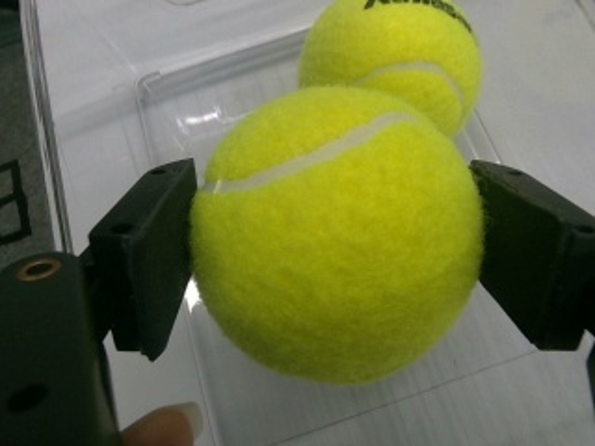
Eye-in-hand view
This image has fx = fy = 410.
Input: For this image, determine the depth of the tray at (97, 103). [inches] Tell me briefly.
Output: The distance between the lens and the tray at (97, 103) is 8.1 inches.
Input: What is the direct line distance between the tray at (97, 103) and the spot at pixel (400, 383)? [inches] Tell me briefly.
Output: The estimated distance from the spot at pixel (400, 383) to the tray at (97, 103) is 7.6 inches.
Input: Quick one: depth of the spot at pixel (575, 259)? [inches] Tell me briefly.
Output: The range from the camera to the spot at pixel (575, 259) is 2.8 inches.
